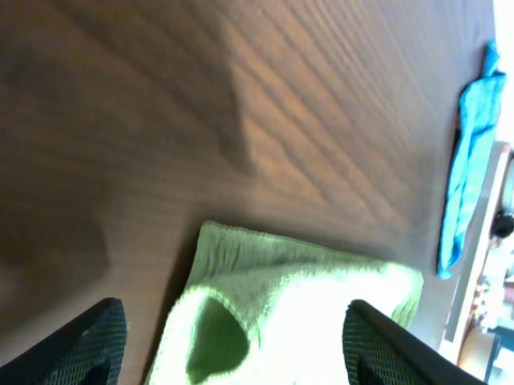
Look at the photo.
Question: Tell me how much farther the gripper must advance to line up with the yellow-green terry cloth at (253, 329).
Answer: 0.012 meters.

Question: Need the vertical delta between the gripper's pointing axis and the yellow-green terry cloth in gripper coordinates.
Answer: Down 0.019 meters.

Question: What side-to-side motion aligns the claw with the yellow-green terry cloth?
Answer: Right 0.008 meters.

